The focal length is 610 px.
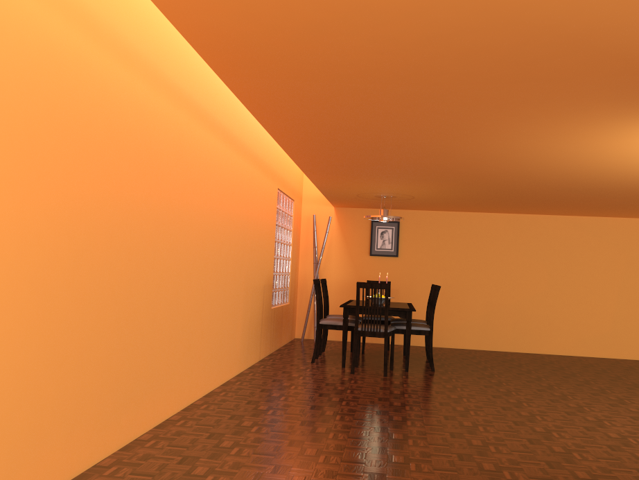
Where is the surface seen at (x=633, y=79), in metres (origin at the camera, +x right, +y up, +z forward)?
(1.28, 0.65, 2.51)

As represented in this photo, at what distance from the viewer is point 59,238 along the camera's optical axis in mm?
2276

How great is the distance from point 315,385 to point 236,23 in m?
3.19

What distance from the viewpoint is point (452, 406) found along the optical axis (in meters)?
4.17

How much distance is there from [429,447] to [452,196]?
3.65 metres

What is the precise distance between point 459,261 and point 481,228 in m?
0.49

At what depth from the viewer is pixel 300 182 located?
25.6ft

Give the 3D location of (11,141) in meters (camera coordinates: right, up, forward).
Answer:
(-0.99, 0.31, 1.97)

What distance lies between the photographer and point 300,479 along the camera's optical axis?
2.56 m

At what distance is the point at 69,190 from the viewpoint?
7.65 feet

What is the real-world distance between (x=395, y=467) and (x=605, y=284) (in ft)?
18.7

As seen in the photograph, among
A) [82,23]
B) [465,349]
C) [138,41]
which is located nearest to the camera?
[82,23]

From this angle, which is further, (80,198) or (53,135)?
(80,198)

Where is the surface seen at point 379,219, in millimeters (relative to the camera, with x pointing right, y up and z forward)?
(641, 218, 6582)

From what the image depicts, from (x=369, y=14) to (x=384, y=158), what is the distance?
2.48 meters

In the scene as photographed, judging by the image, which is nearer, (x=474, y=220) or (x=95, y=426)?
(x=95, y=426)

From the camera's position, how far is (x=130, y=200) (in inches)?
113

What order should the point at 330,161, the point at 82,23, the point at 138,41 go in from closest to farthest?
the point at 82,23 < the point at 138,41 < the point at 330,161

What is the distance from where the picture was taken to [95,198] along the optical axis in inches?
99.6

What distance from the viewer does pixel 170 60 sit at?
3293mm

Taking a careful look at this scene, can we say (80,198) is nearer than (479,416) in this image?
Yes

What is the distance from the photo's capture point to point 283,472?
264 cm

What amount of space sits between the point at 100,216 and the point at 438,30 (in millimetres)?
1538
